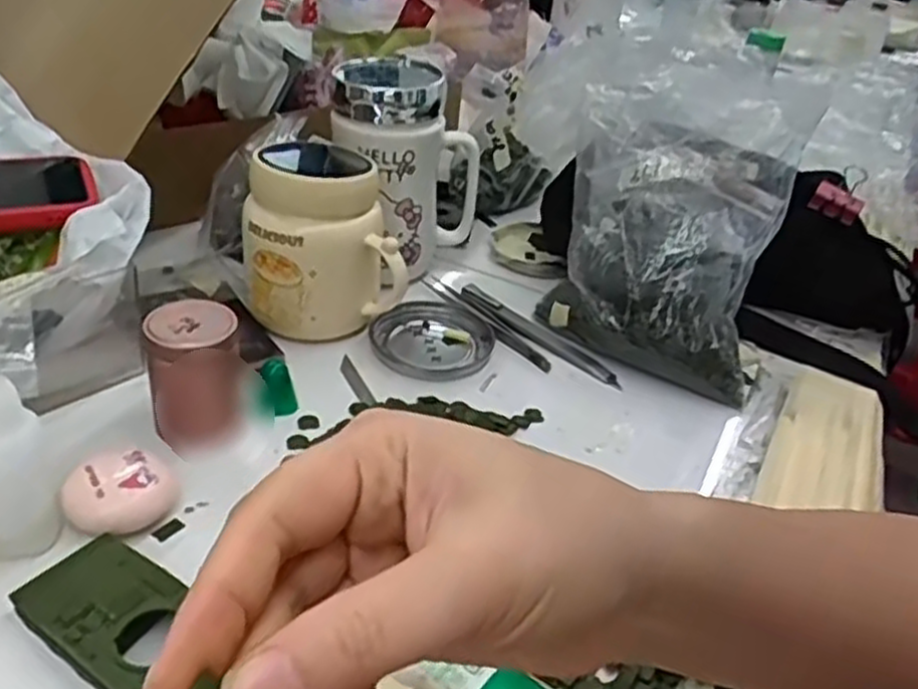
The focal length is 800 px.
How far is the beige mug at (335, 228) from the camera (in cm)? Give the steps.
Endpoints: (324, 141), (324, 342)
Actual span ≈ 12.8 cm
Span in pixels = 342 - 141 = 201 px
Distance = focal length * actual span / span in pixels = 800 * 12.8 / 201 = 50.9 cm
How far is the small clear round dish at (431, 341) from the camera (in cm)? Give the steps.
Endpoints: (368, 332), (494, 346)
Actual span ≈ 8.2 cm
Span in pixels = sqrt((494 - 368)^2 + (346 - 332)^2) = 127 px
Distance = focal length * actual span / span in pixels = 800 * 8.2 / 127 = 51.7 cm
